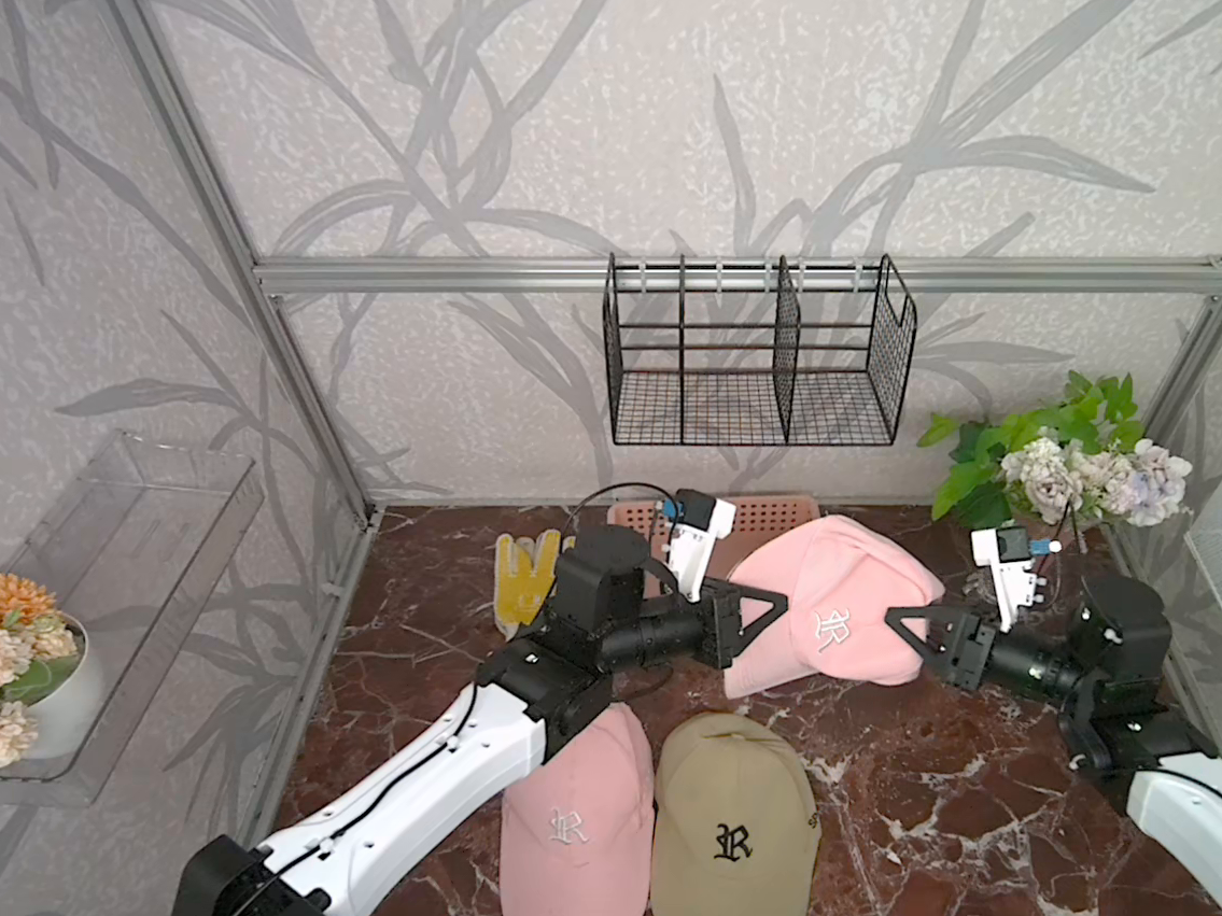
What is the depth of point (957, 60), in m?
0.811
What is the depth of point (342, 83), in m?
0.818
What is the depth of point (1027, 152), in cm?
87.8
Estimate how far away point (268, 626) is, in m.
1.032
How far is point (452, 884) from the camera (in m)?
0.862
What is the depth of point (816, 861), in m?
0.875
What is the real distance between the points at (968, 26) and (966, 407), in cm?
48.4
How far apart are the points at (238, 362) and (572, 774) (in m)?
0.654
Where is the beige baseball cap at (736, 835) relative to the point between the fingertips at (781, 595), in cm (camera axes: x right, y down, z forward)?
-3.7, 25.5, 9.9
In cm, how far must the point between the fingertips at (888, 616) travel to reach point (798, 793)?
23.8
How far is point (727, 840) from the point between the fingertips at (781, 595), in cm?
27.9
